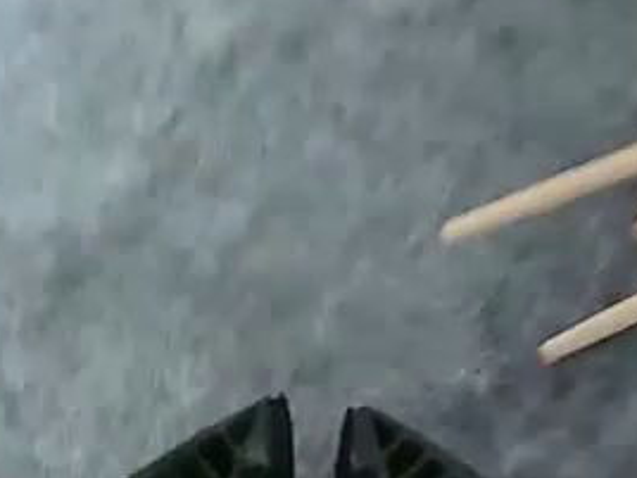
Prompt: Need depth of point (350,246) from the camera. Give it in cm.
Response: 26 centimeters from the camera.

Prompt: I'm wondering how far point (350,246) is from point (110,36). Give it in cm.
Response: They're about 10 centimeters apart.

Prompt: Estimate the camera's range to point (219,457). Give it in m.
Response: 0.13 meters.

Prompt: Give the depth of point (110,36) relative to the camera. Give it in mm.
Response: About 303 millimeters from the camera.

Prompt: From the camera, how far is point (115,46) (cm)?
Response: Estimated at 30 centimeters.

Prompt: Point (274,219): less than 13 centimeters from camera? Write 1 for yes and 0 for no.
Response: 0

